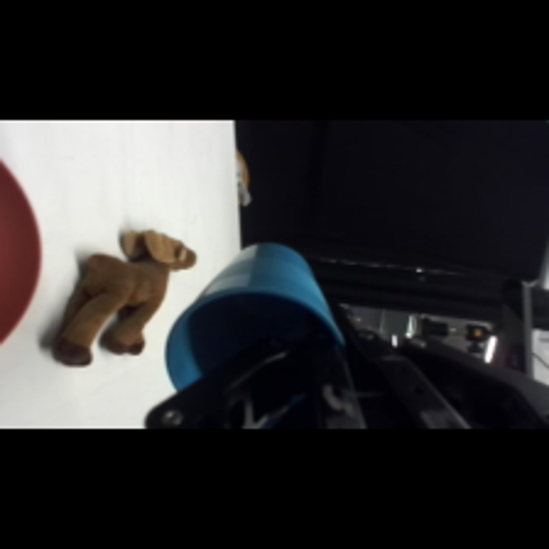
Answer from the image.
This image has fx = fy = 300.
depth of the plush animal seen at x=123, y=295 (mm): 342
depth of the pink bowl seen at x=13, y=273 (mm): 219
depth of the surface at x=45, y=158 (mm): 289
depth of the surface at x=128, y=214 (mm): 394
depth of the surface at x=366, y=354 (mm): 104
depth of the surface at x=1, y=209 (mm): 212
